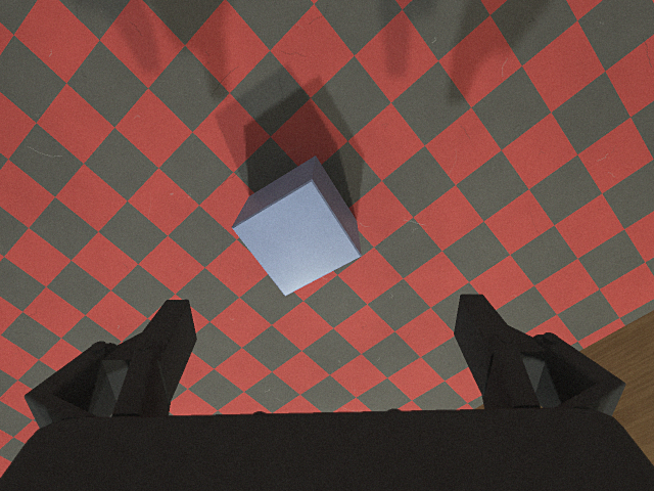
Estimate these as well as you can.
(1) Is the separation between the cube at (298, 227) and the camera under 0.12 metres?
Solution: No
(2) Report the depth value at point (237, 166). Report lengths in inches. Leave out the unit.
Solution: 9.2
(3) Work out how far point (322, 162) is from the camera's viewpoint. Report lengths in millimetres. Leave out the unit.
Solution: 232
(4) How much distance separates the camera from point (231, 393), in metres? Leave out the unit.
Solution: 0.313
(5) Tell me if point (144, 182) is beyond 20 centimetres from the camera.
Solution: Yes
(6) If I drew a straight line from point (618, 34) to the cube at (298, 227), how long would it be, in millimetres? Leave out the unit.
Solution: 187
